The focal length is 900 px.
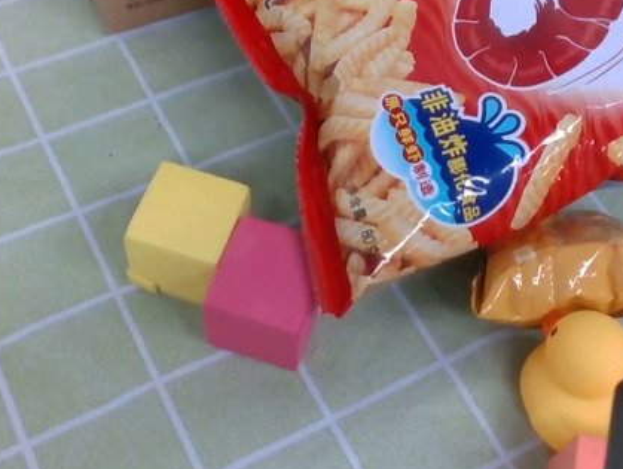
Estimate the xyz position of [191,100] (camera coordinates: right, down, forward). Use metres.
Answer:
(-0.054, -0.060, 0.401)

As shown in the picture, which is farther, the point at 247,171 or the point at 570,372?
the point at 247,171

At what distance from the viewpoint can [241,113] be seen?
1.308 ft

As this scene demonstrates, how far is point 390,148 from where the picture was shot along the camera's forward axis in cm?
31.5

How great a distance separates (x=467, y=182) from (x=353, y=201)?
0.04 m

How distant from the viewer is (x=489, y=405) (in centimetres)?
33.5

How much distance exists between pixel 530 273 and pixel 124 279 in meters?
0.15

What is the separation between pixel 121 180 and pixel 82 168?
1.7 centimetres

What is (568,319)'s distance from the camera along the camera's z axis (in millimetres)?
319

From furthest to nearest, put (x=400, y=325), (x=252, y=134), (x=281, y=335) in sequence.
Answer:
(x=252, y=134) > (x=400, y=325) > (x=281, y=335)

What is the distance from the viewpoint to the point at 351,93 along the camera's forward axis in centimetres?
32.1

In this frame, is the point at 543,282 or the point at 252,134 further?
the point at 252,134

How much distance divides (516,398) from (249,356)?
102 millimetres

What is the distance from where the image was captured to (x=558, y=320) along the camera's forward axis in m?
0.32

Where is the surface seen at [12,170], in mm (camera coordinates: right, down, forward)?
(-124, -27, 378)

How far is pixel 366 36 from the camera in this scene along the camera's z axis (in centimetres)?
33.0

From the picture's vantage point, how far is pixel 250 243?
32.2cm

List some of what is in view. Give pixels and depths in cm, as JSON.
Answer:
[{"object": "pink cube", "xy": [257, 291], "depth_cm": 31.3}, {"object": "small orange packet", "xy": [588, 268], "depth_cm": 32.3}, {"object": "rubber duck", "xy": [576, 384], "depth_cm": 31.2}, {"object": "yellow cube", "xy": [183, 228], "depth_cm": 32.4}]
